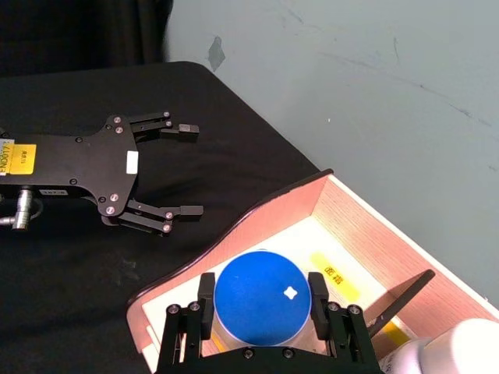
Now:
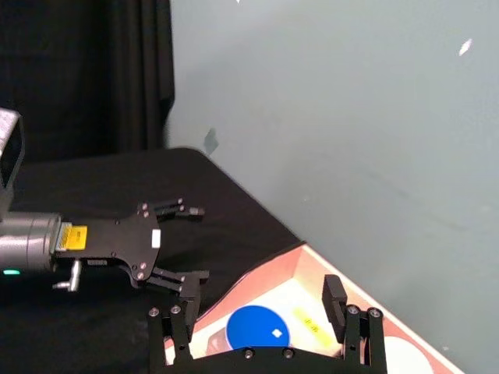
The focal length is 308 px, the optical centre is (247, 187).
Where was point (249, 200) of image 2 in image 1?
[260, 124]
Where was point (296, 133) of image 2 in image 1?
[322, 34]
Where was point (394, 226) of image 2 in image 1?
[444, 154]
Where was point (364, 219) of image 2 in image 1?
[403, 145]
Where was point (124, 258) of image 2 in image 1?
[88, 187]
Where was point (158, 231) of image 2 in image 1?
[135, 152]
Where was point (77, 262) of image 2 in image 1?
[25, 191]
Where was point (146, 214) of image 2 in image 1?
[119, 130]
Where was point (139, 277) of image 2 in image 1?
[108, 212]
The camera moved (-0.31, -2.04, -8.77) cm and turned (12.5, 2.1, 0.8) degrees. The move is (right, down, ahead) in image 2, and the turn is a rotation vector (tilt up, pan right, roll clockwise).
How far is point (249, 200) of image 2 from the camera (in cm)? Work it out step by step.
Match in image 1: (260, 124)
Lens distortion: small
Corrected for the turn = (260, 124) rotated by (-12.5, -2.1, -0.8) degrees = (248, 192)
Shift in y = 192 − 200 = -8 px, too small to triangulate
Depth by eye ≈ 67.3 cm
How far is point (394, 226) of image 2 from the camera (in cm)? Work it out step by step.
Match in image 1: (444, 154)
Lens distortion: small
Corrected for the turn = (444, 154) rotated by (-12.5, -2.1, -0.8) degrees = (428, 219)
Shift in x = 428 − 394 = 34 px
Pixels from centre = 428 − 247 = 181 px
Depth = (focal length × move right − pixels from centre × move ahead) / shift = (308 × (-0.31) − 181 × (-8.77)) / 34 = (-95.48 − (-1587.37)) / 34 = 1491.89 / 34 = 43.9 cm
